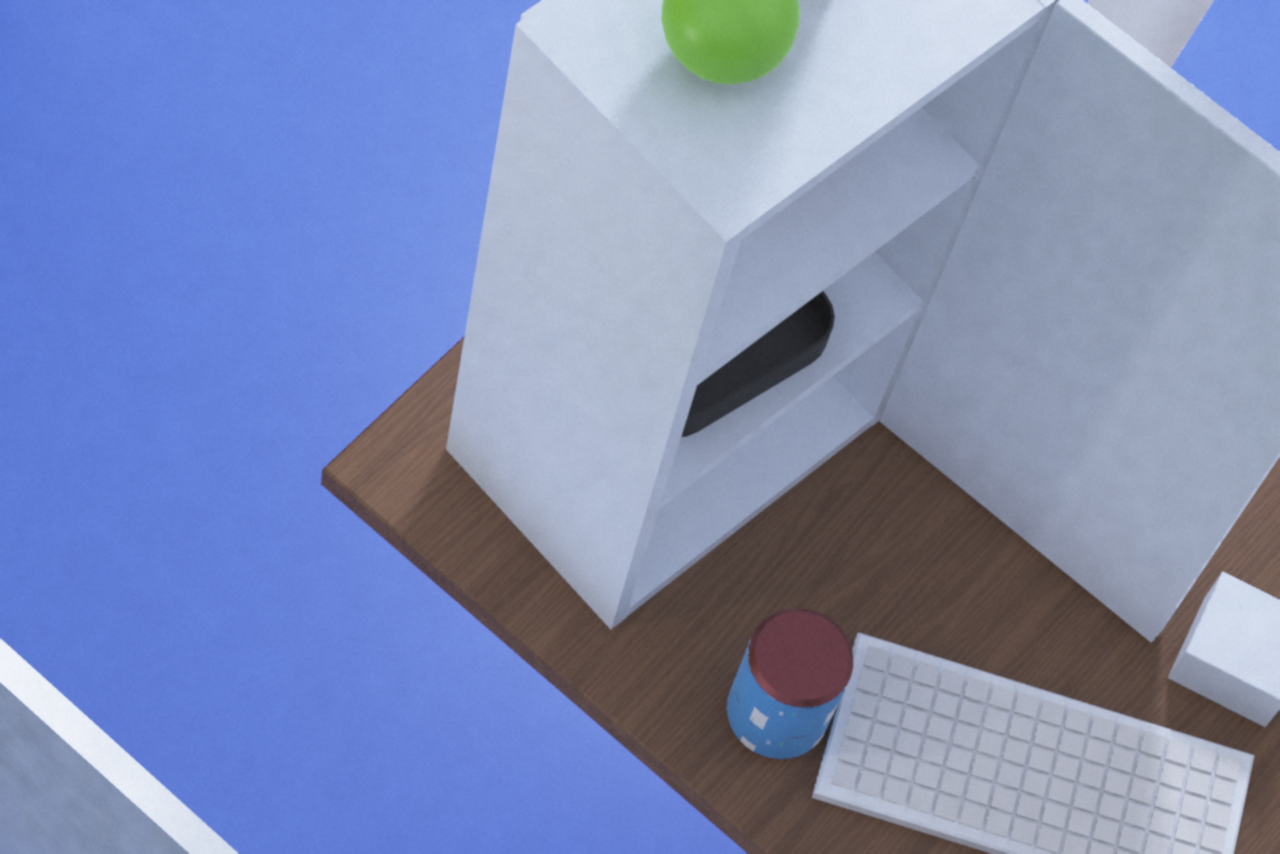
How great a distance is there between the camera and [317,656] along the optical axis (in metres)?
3.40

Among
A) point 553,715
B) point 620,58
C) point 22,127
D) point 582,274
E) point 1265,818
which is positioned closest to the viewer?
point 620,58

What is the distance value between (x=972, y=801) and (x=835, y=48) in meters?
0.65

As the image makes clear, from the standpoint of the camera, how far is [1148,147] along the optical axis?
2067 mm

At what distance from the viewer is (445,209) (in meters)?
3.65

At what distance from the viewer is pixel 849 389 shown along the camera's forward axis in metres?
2.53

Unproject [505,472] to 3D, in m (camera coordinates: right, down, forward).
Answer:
(-0.097, 0.033, 2.422)

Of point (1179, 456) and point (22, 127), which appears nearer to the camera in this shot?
point (1179, 456)

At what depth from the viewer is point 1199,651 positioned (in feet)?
7.99

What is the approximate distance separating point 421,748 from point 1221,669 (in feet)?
3.77

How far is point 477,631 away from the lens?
3.44 meters

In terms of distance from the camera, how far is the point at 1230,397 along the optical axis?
2.19 metres

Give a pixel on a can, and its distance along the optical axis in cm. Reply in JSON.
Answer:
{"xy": [789, 683], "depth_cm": 232.1}

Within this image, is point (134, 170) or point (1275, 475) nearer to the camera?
point (1275, 475)

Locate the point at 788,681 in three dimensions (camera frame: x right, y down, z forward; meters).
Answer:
(0.102, 0.175, 2.321)

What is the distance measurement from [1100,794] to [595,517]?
421 millimetres

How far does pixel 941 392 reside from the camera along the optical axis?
2.45m

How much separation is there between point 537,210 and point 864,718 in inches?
20.34
